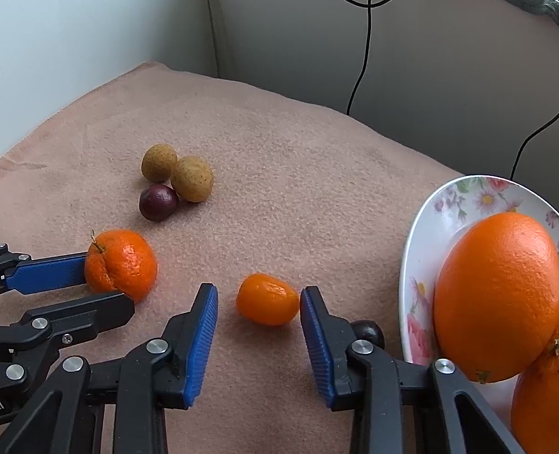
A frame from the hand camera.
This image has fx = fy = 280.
depth of the point at (367, 177) -> 0.186 meters.
depth of the point at (49, 348) -> 0.072 meters.
depth of the point at (402, 161) -> 0.198 meters.
depth of the point at (378, 313) -> 0.132 meters.
depth of the point at (258, 333) -> 0.127 meters.
depth of the point at (109, 395) -> 0.056 meters.
How far is it from the point at (402, 161) over to the point at (367, 177)? -> 0.039 meters.
